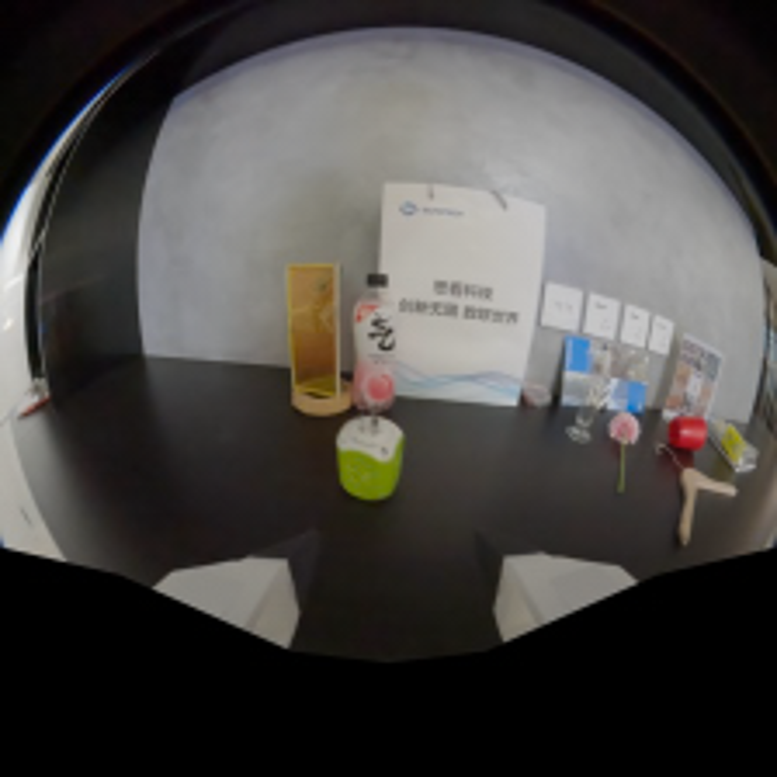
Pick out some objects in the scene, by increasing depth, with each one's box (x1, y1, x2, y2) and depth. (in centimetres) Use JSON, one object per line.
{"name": "green and white container", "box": [336, 416, 406, 500], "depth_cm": 26.6}
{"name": "pink flower", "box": [610, 413, 642, 493], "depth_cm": 39.8}
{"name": "white paper bag", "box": [382, 184, 545, 406], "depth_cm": 41.9}
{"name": "white wall switch", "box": [621, 305, 649, 347], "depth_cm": 47.7}
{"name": "white wall switch", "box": [583, 295, 621, 340], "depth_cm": 48.7}
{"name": "clear wine glass", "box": [565, 343, 610, 444], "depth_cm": 49.1}
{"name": "white wall switch", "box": [541, 284, 583, 333], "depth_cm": 49.7}
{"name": "blue and white box", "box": [562, 336, 649, 413], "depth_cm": 50.7}

